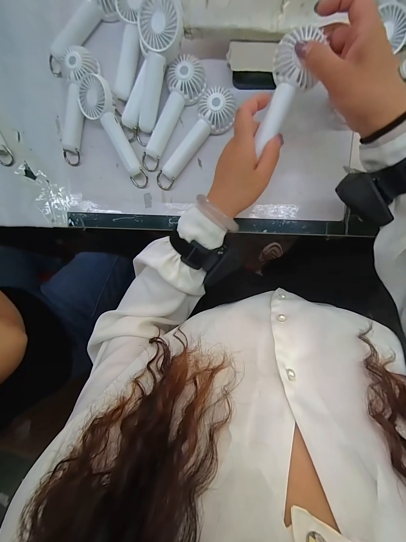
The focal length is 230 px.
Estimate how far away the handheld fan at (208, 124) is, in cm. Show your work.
Edge pixels: (224, 87), (167, 190)
Physical size ~ 18.0 cm
Size in the image = sqrt((224 - 167)**2 + (190 - 87)**2) = 118 px
Depth = focal length * physical size / size in the image = 230 * 18.0 / 118 = 35.1 cm
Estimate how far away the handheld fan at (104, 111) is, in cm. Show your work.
Edge pixels: (89, 74), (137, 187)
Physical size ~ 19.0 cm
Size in the image = sqrt((137 - 89)**2 + (187 - 74)**2) = 123 px
Depth = focal length * physical size / size in the image = 230 * 19.0 / 123 = 35.5 cm
